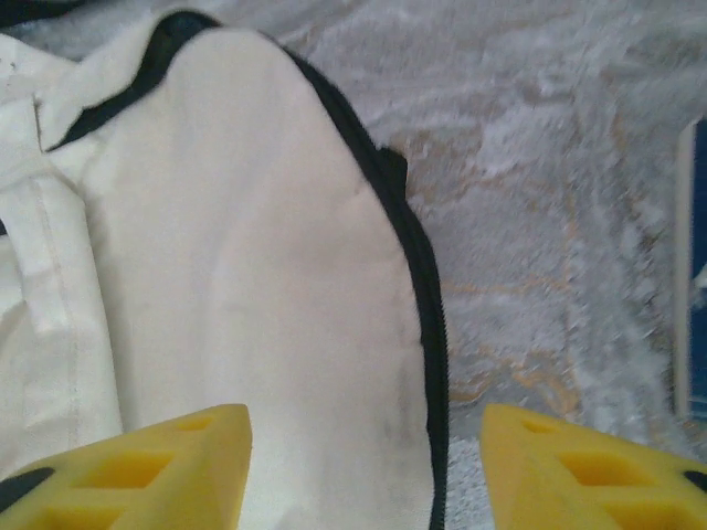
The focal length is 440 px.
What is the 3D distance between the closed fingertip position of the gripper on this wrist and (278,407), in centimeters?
8.7

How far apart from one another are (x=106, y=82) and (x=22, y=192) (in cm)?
7.5

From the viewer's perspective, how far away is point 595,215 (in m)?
0.20

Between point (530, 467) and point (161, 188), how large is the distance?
0.699 ft

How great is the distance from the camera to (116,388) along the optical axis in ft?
0.67

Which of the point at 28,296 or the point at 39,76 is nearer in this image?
the point at 28,296

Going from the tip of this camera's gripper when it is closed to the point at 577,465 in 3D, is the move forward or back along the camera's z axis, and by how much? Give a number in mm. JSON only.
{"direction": "back", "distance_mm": 23}

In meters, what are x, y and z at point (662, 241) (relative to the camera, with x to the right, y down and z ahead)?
(0.139, -0.011, 0.196)

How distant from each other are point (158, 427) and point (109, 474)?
0.43 inches

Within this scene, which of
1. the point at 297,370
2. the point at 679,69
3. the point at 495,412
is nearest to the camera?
the point at 495,412

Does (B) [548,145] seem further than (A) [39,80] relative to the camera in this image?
No

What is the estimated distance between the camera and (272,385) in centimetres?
17.3

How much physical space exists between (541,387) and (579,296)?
0.147ft

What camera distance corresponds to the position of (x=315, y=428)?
0.17m

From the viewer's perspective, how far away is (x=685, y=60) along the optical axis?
8.40 inches

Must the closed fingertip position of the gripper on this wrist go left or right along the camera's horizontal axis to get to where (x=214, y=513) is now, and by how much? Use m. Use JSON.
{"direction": "left", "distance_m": 0.026}

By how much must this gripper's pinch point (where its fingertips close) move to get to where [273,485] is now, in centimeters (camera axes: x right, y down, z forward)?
(-3.4, 5.0, 7.4)

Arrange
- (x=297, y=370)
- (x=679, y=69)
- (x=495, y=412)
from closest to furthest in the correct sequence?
1. (x=495, y=412)
2. (x=297, y=370)
3. (x=679, y=69)

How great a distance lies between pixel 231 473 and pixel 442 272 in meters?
0.15

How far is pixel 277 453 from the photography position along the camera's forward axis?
0.17m

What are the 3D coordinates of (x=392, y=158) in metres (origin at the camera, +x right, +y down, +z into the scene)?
(0.017, -0.055, 0.223)

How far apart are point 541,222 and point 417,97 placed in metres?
0.10

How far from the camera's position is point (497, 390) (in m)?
0.20

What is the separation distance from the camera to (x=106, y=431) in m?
0.19

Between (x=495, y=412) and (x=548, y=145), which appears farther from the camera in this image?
(x=548, y=145)

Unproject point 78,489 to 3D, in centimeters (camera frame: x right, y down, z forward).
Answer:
(-3.9, 3.1, 5.9)

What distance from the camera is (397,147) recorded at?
0.23 m
